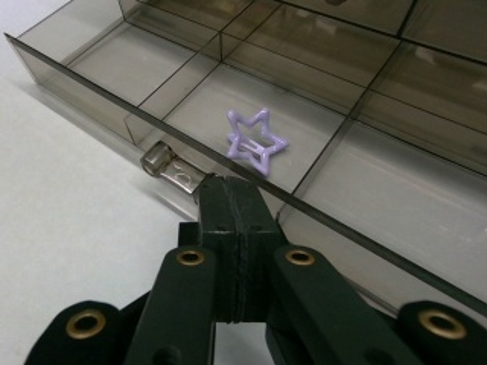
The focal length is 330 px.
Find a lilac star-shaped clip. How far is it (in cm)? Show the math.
Location: (245, 148)
Edge pixels: (231, 140), (287, 142)
Span in pixels = √((287 − 231)² + (142 − 140)²) = 56 px
Real span ≈ 2.4 cm
Distance from the camera = focal length × real span ÷ span in pixels = 330 × 2.4 ÷ 56 = 14.1 cm
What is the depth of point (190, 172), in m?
0.117
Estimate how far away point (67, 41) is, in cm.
20.0
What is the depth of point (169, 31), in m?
0.192
